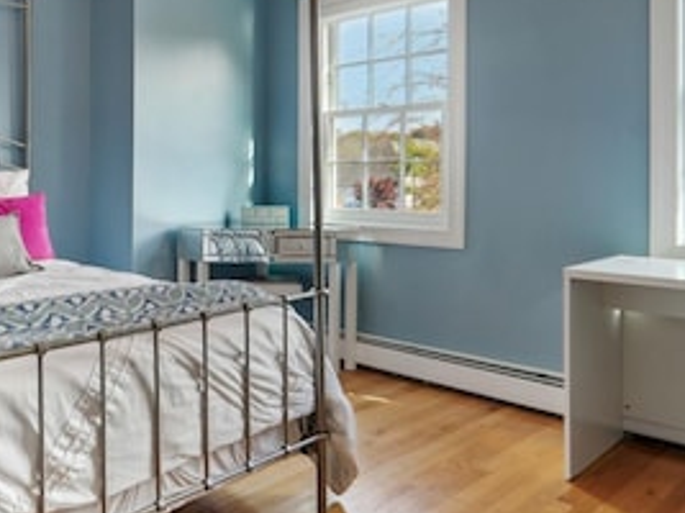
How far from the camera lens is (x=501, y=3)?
3413 mm

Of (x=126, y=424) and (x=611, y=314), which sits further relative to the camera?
(x=611, y=314)

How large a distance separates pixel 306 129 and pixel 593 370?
2.01 meters

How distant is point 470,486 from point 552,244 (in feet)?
4.08

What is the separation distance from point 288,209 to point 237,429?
2276mm

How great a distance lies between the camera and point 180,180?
377 centimetres

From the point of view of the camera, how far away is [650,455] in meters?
3.06

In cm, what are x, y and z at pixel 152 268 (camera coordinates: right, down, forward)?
(-104, 6, 367)

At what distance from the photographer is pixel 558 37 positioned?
3.29 meters

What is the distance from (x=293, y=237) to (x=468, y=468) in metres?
1.41

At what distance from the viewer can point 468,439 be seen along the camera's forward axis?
10.0ft

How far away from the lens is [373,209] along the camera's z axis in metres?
4.04

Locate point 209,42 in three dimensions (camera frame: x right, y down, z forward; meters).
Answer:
(-0.78, -1.25, 3.87)

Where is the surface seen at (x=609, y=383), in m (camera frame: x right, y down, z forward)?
(0.98, 0.47, 3.07)

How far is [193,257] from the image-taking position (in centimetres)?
370

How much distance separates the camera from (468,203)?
3624mm

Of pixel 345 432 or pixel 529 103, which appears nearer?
pixel 345 432

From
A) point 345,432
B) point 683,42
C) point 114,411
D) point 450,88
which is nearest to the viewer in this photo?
point 114,411

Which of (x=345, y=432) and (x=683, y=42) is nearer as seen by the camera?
(x=345, y=432)

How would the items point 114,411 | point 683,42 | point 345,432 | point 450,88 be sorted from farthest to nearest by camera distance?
point 450,88 → point 683,42 → point 345,432 → point 114,411

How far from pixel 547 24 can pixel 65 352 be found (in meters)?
2.65

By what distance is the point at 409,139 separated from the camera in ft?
12.7

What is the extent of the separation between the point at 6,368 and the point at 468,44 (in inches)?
110
